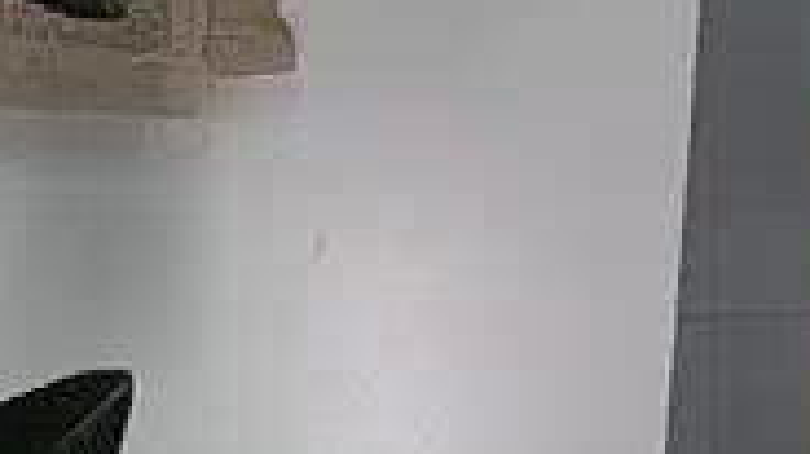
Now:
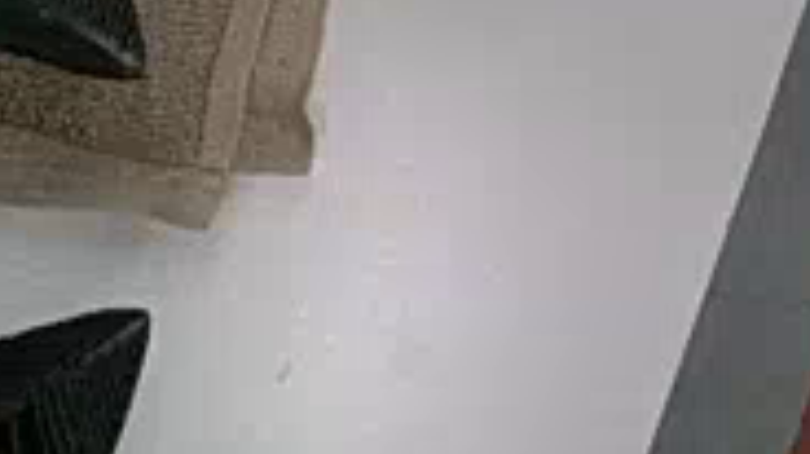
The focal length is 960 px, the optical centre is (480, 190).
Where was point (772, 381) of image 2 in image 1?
[801, 397]
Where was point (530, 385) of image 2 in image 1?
[548, 253]
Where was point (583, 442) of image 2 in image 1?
[611, 312]
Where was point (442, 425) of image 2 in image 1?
[475, 296]
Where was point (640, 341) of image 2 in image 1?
[640, 206]
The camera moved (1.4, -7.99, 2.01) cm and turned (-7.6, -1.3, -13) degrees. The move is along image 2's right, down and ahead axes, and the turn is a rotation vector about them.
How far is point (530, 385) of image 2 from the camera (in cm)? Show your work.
Same point in image 1: (548, 253)
Lens distortion: small
With the camera's turn undone = (548, 253) rotated by (7.6, 1.3, 13) degrees = (568, 143)
Disparity in y = 143 - 385 = -242 px
Pixels from centre = 143 - 190 = -47 px
Depth = (focal length * move down - pixels from centre * move ahead) / disparity = (960 * (-7.99) - (-47) * 2.01) / (-242) = (-7670.4 - (-94.47)) / (-242) = -7575.93 / (-242) = 31.3 cm
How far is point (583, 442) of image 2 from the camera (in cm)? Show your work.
Same point in image 1: (611, 312)
Lens distortion: small
With the camera's turn undone = (611, 312) rotated by (7.6, 1.3, 13) degrees = (615, 214)
Disparity in y = 214 - 442 = -228 px
Pixels from centre = 214 - 190 = 24 px
Depth = (focal length * move down - pixels from centre * move ahead) / disparity = (960 * (-7.99) - 24 * 2.01) / (-228) = (-7670.4 - 48.24) / (-228) = -7718.64 / (-228) = 33.9 cm
